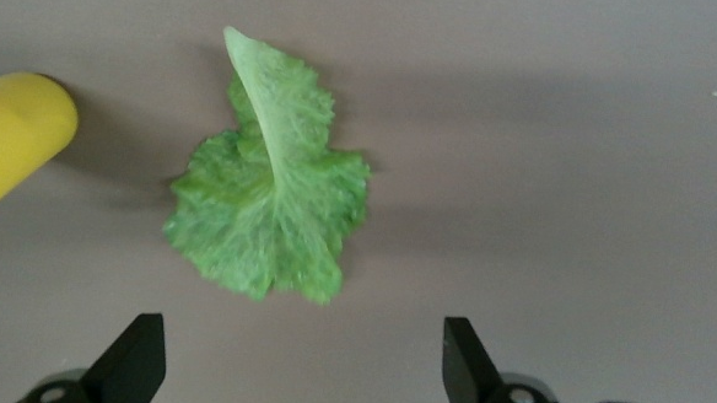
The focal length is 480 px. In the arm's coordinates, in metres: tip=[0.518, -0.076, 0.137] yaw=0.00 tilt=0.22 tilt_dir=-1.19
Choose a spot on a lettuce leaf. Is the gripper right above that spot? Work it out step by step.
Lettuce leaf: pixel (271, 200)
Spot straight below the gripper: (301, 198)
Error right in the image ≈ -0.017 m
Error up in the image ≈ 0.000 m
Image right, in the arm's axes = (cos(yaw), sin(yaw)) = (cos(0.00), sin(0.00)) = (1.000, 0.000)
Image up, in the arm's axes = (-sin(yaw), cos(yaw)) = (0.000, 1.000)
Move = error right × image right + error up × image up = -0.017 × (1.000, 0.000) + 0.000 × (0.000, 1.000) = (-0.017, 0.000) m
Goal = tip + move = (0.518, -0.076) + (-0.017, 0.000) = (0.501, -0.076) m
Length of the move = √((-0.017)² + 0.000²) = 0.017 m
Lined up (within 0.02 m)? 0.017 < 0.02, so yes
